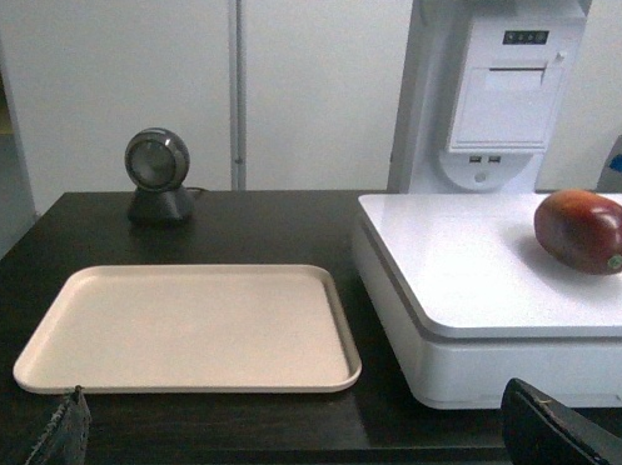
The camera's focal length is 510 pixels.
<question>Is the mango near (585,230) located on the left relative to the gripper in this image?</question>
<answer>Nope</answer>
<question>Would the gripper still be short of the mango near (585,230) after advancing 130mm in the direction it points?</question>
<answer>Yep</answer>
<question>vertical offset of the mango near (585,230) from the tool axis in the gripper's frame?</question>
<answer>81mm down</answer>
